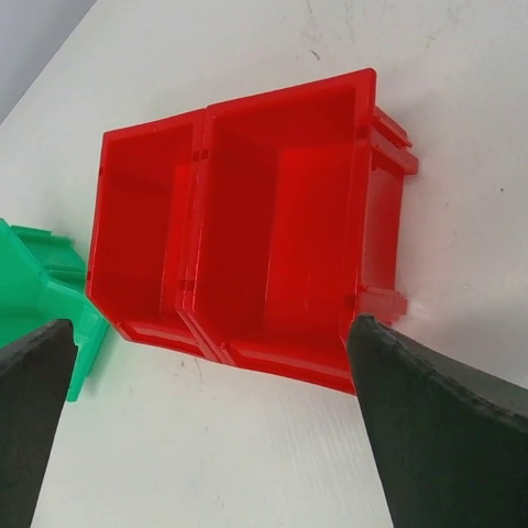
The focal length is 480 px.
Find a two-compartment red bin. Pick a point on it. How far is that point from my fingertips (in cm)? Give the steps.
Where the fingertips would meet: at (210, 325), depth ≈ 14.9 cm
Two-compartment red bin: at (243, 244), depth ≈ 34.3 cm
Ahead = object depth - fingertip depth = 34.3 - 14.9 = 19.4 cm
Right of the fingertips ≈ 2.2 cm
Down from the fingertips ≈ -3.5 cm
Straight-line distance = sqrt(ahead^2 + right^2 + down^2) = sqrt(19.4^2 + 2.2^2 + (-3.5)^2) = 19.8 cm
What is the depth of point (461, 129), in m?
0.287
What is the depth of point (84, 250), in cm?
54.8
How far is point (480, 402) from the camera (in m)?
0.079
